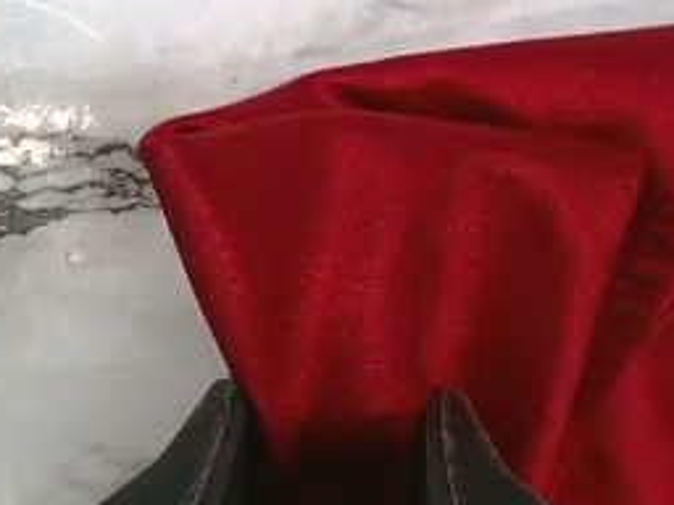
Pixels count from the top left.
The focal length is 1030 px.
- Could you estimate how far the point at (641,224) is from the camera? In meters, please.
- About 0.169 meters.
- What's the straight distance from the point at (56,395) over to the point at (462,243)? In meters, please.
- About 0.068 meters.
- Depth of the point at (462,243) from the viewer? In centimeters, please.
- About 15.5 centimeters.
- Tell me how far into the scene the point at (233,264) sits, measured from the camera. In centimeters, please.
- About 14.7 centimeters.
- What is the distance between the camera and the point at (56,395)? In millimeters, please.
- About 165 millimeters.
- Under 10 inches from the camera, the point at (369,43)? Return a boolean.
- True
